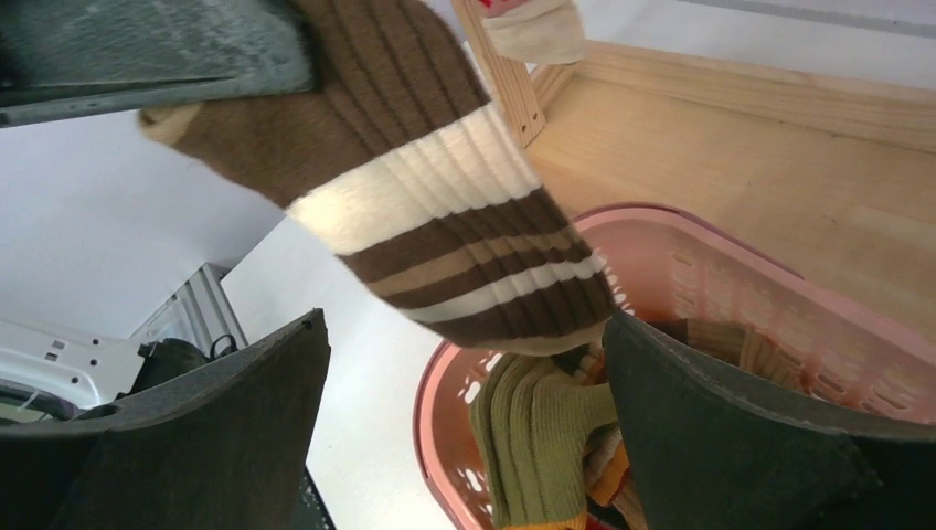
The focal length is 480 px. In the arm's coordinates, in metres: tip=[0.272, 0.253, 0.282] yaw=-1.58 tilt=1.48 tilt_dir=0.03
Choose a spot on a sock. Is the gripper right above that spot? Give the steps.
Sock: pixel (442, 211)
Going straight down, the gripper lands at: (479, 330)
Offset right in the image: about 0.011 m (measured in the arm's xy plane; from this camera angle, the point appears left of the landing spot)
Offset up in the image: about 0.013 m
Image right, in the arm's axes = (cos(yaw), sin(yaw)) = (cos(-1.58), sin(-1.58)) = (-0.009, -1.000)
Image up, in the arm's axes = (-sin(yaw), cos(yaw)) = (1.000, -0.009)
Move = offset right * image right + offset up * image up = 0.011 * (-0.009, -1.000) + 0.013 * (1.000, -0.009) = (0.013, -0.011) m
Goal = tip + move = (0.272, 0.253) + (0.013, -0.011) = (0.285, 0.242) m
Length of the move = sqrt(0.013^2 + (-0.011)^2) = 0.017 m
Lined up (within 0.02 m)? 0.017 < 0.02, so yes
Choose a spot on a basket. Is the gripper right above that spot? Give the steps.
Basket: pixel (706, 236)
Going straight down, the gripper lands at: (479, 330)
Offset right in the image: about 0.084 m
Offset up in the image: about 0.081 m
Image right, in the arm's axes = (cos(yaw), sin(yaw)) = (cos(-1.58), sin(-1.58)) = (-0.009, -1.000)
Image up, in the arm's axes = (-sin(yaw), cos(yaw)) = (1.000, -0.009)
Move = offset right * image right + offset up * image up = 0.084 * (-0.009, -1.000) + 0.081 * (1.000, -0.009) = (0.080, -0.085) m
Goal = tip + move = (0.272, 0.253) + (0.080, -0.085) = (0.352, 0.168) m
Length of the move = sqrt(0.080^2 + (-0.085)^2) = 0.117 m
Lined up (within 0.02 m)? 0.117 >= 0.02, so no
